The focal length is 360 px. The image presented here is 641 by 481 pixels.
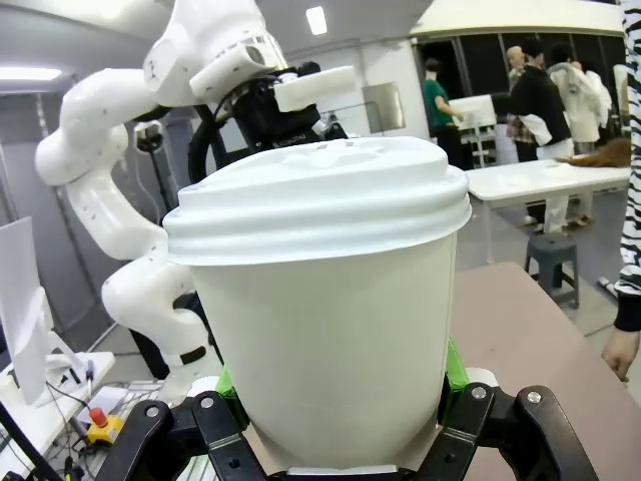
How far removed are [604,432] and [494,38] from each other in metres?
6.973

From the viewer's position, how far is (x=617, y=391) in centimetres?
36.8

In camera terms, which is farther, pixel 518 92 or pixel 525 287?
pixel 518 92

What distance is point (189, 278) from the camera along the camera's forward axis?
2.307 ft

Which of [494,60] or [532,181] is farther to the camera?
[494,60]

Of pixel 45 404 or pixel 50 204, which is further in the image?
pixel 50 204

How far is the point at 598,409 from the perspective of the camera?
35.9 cm

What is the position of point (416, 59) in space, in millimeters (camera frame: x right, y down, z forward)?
(1703, -3375, 5778)

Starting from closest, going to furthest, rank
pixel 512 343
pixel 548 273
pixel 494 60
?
pixel 512 343, pixel 548 273, pixel 494 60

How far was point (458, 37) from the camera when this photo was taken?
5.429 metres

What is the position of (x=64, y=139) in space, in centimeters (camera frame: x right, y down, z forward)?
(-49.2, -20.8, 55.6)

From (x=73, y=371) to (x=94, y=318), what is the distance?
294.8 centimetres

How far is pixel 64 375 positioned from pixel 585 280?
2.913 m

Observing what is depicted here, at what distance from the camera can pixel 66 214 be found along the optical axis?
122.84 inches

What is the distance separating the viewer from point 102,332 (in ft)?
10.296

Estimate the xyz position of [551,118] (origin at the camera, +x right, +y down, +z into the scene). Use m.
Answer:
(1.881, -1.058, 2.428)

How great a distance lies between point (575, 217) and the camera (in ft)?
10.229

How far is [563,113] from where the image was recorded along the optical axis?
97.28 inches

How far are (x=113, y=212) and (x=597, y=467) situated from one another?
2.911 feet

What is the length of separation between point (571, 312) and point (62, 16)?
3.812 m

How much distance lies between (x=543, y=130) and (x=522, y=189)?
1625 millimetres

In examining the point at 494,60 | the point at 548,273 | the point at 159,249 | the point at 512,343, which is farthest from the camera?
the point at 494,60

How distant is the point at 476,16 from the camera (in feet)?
16.768
